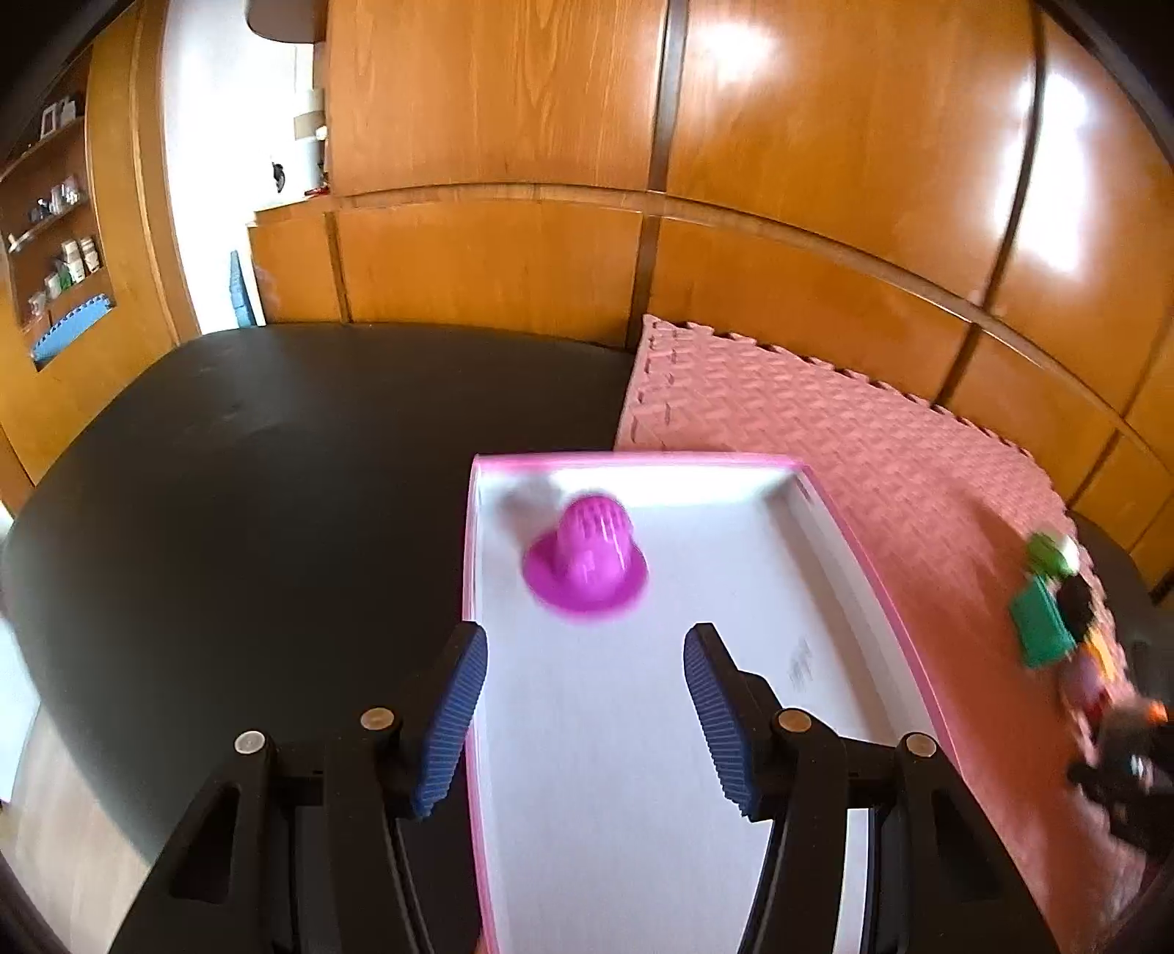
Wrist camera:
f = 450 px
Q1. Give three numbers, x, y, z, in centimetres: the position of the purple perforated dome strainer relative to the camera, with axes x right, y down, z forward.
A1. 0.0, 2.3, 18.4

